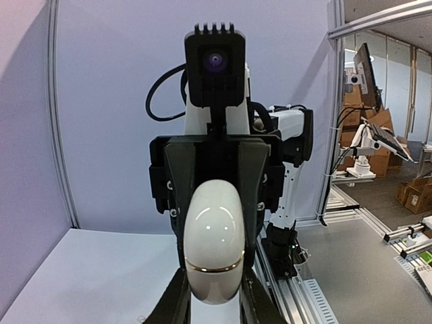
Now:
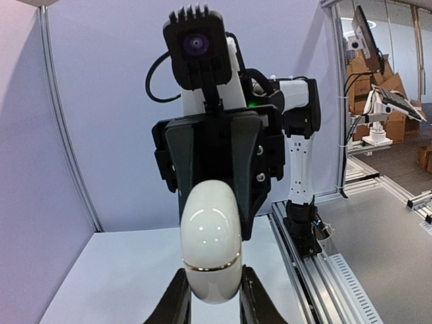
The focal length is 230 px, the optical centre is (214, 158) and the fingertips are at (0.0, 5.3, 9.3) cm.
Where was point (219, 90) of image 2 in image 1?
[227, 113]
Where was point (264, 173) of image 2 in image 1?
[263, 202]
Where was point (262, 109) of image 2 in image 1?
[267, 138]
